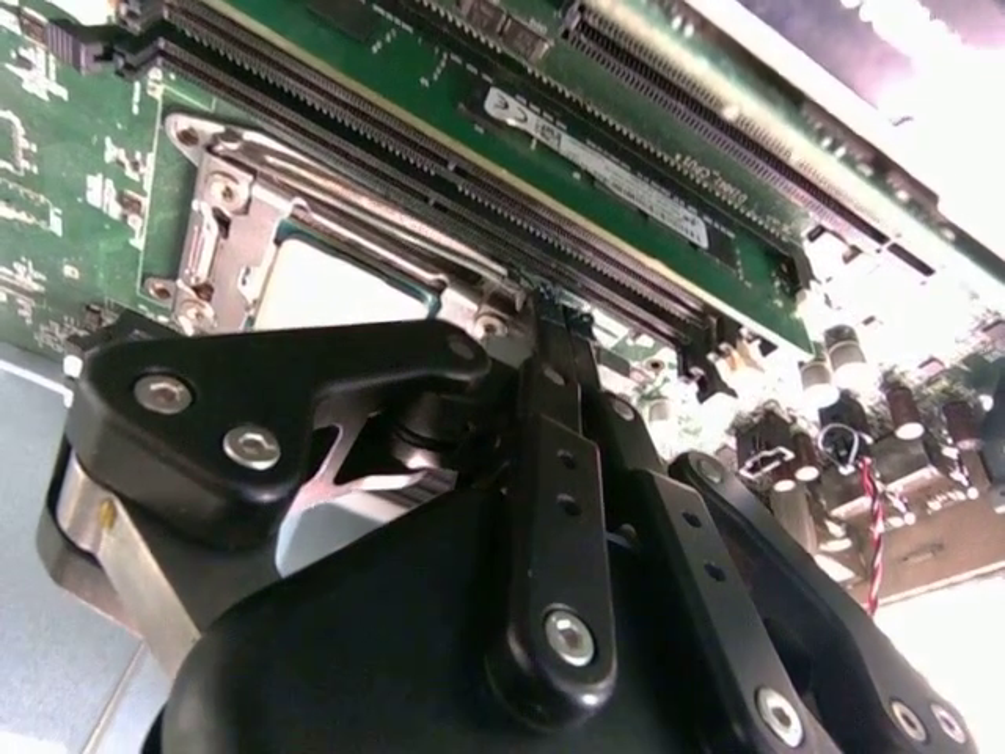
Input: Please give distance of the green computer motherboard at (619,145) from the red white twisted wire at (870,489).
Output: 10cm
